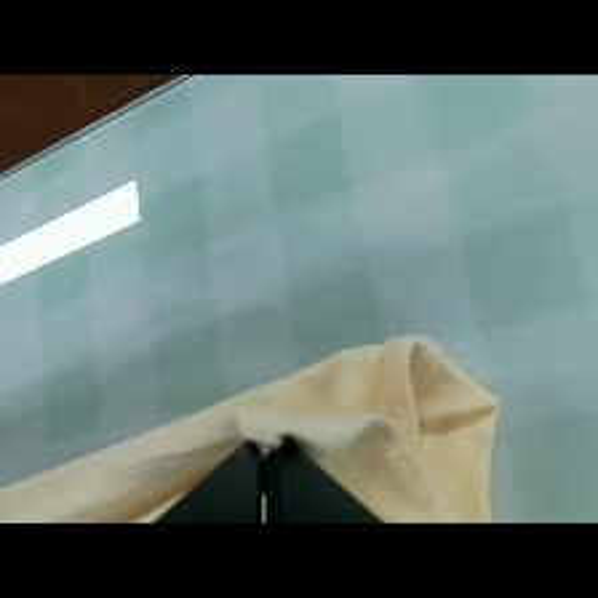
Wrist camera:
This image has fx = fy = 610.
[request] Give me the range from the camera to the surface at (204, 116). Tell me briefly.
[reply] 31.0 centimeters from the camera.
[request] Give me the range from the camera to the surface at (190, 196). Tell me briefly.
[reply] 30.7 centimeters from the camera.
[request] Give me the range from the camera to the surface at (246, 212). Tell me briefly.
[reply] 29.0 centimeters from the camera.
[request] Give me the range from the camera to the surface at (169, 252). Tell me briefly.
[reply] 30.8 centimeters from the camera.
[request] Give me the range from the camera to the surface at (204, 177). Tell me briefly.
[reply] 30.5 centimeters from the camera.
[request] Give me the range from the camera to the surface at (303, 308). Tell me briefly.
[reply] 26.8 centimeters from the camera.
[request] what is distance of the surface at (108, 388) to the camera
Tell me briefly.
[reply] It's about 31.2 centimeters away.
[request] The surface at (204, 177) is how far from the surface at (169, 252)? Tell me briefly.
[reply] About 4.1 centimeters, straight-line.
